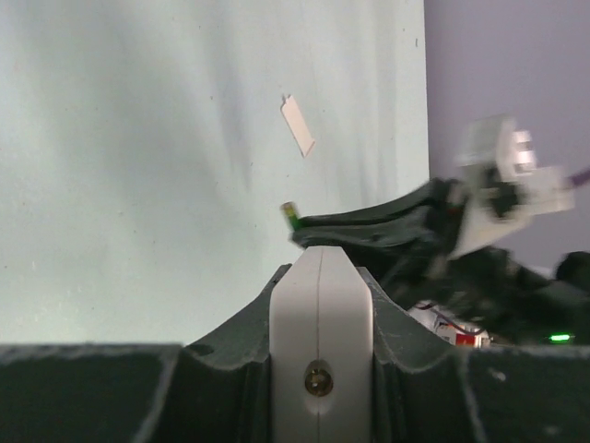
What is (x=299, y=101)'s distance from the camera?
0.406 meters

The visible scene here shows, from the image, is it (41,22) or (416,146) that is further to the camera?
(416,146)

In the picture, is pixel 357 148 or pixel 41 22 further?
pixel 357 148

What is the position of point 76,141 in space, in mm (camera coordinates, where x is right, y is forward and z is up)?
(-120, 230, 44)

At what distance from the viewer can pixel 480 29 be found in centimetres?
73.3

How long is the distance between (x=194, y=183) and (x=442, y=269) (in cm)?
18.5

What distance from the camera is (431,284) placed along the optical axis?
0.817 ft

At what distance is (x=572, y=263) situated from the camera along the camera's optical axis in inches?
10.64

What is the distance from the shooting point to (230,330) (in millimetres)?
86

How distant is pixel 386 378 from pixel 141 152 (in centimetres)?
24.1

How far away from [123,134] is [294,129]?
18.6cm

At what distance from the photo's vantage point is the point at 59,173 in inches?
8.80

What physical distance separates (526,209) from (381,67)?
44.2cm

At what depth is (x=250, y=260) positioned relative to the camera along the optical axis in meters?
0.359

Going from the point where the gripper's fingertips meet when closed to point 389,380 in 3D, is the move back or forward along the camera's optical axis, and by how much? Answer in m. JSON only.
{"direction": "back", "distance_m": 0.086}

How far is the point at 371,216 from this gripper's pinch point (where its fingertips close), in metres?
0.145

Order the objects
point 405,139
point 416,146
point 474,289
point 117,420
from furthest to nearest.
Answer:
point 416,146 > point 405,139 > point 474,289 > point 117,420

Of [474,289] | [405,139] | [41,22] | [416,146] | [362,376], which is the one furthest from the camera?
[416,146]

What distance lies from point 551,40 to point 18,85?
807 mm

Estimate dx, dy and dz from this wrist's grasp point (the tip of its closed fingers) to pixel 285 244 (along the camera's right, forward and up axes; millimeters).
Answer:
(-21, 253, -3)

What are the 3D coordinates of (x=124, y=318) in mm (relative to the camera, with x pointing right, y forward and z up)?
(-107, 261, -62)

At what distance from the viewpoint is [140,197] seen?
0.869ft

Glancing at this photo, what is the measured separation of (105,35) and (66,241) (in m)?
0.120

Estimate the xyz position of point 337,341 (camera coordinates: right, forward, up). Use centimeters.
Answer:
(0.8, 7.0, -2.1)

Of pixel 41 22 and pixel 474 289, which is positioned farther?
pixel 474 289

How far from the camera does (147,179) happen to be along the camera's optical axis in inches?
10.57

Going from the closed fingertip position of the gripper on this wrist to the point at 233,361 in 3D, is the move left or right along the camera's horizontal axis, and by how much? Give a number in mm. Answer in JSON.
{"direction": "left", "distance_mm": 22}
